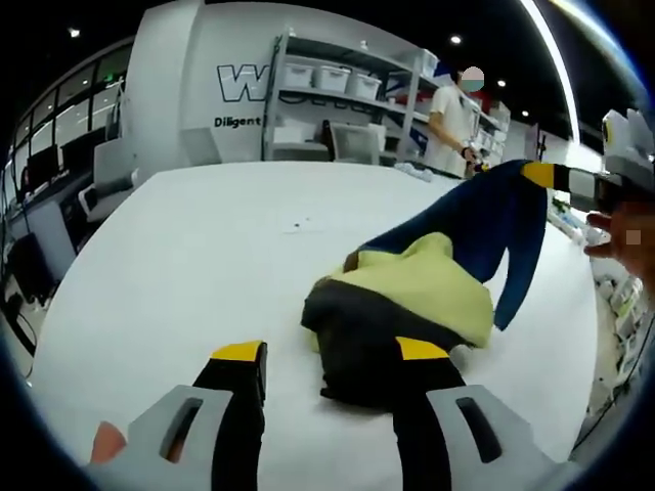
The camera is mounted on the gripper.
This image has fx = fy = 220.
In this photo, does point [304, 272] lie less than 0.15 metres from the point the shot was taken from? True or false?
False.
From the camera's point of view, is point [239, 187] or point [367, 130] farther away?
Point [367, 130] is further away.
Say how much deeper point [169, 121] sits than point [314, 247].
Looks like 1.1 metres.
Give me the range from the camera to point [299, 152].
Estimated at 2.3 metres.
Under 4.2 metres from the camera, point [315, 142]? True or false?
True.
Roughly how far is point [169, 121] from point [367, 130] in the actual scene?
That's roughly 1.9 metres.
